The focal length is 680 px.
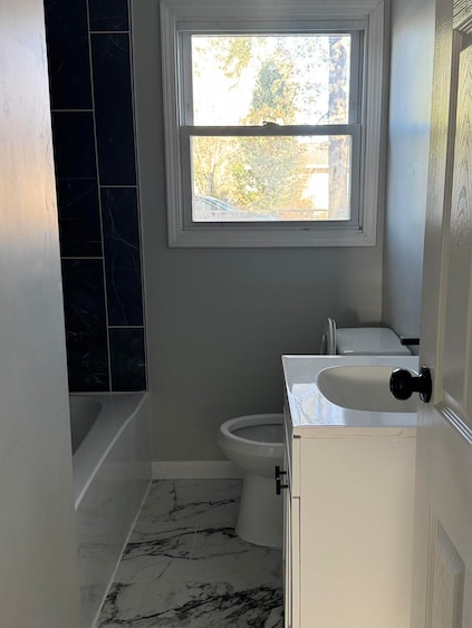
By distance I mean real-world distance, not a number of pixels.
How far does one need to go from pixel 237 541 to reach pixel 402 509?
1.34 m

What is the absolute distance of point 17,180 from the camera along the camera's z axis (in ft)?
3.94

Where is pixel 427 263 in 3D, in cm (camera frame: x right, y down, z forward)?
(34, -9, 119)

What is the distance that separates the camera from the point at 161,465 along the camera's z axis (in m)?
3.32

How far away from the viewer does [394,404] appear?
1.96m

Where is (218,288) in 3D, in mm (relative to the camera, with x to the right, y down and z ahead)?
(-81, -118, 3139)

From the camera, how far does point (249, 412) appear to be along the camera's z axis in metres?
3.24

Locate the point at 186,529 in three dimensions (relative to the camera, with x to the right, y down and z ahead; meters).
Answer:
(-0.20, 0.89, 2.84)

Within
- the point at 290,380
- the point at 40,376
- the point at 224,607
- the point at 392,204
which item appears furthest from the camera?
the point at 392,204

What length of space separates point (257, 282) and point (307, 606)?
1.76m

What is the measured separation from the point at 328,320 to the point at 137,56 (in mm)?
1413

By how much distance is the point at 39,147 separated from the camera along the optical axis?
1.32 m

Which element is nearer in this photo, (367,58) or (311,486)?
(311,486)

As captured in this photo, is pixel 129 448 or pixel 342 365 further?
pixel 129 448

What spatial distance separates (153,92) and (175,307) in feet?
3.14

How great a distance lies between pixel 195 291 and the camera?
315cm

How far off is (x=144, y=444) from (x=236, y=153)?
4.59ft

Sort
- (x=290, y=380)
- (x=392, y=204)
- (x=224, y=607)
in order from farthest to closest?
1. (x=392, y=204)
2. (x=224, y=607)
3. (x=290, y=380)

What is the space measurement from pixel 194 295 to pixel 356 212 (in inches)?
32.7

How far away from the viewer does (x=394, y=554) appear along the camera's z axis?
1.54m

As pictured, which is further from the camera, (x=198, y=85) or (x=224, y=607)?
(x=198, y=85)

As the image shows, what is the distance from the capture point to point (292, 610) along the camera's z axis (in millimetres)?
1621

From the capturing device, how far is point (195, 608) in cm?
230
